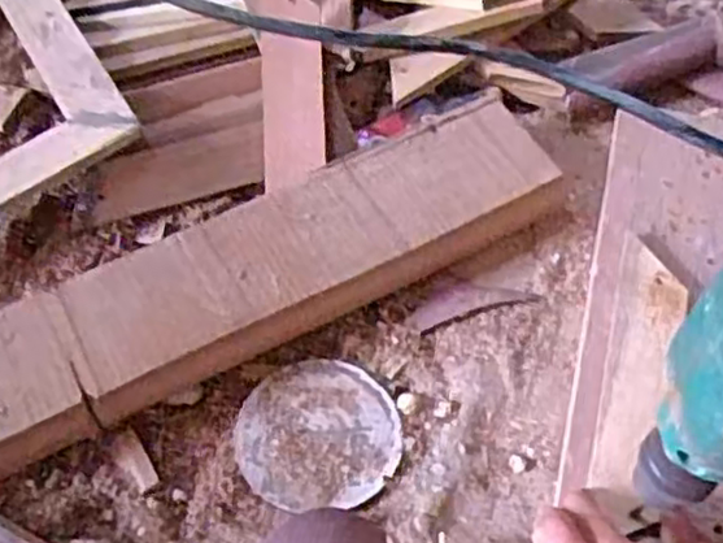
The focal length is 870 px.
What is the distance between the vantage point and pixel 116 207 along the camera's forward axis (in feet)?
1.65

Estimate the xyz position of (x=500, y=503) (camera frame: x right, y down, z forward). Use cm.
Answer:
(6.8, 11.4, 43.0)

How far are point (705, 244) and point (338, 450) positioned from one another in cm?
23.0

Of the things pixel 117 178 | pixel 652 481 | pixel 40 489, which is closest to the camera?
pixel 652 481

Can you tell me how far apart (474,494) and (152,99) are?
0.984 ft

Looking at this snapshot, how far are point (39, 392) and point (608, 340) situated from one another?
284 millimetres

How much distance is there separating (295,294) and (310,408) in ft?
0.20

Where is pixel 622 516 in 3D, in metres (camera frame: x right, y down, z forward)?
(0.120, 0.112, 0.401)

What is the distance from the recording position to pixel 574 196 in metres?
0.52

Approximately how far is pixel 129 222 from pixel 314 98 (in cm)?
13.1

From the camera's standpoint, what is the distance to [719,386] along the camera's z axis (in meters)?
0.29

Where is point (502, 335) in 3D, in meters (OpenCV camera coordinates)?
(0.076, 0.035, 0.472)

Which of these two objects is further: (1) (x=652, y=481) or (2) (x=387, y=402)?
(2) (x=387, y=402)

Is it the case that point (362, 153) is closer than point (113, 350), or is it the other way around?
point (113, 350)

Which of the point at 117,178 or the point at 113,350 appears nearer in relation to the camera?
the point at 113,350

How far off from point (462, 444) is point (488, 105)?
203 mm

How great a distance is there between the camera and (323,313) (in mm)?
460

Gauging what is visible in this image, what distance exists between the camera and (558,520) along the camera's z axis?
0.36m

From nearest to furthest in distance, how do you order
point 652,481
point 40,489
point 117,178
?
point 652,481 → point 40,489 → point 117,178

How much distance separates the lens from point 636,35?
1.863ft

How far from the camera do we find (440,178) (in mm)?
492

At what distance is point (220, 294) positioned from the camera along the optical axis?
0.45 m

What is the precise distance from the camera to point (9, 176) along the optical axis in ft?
1.59
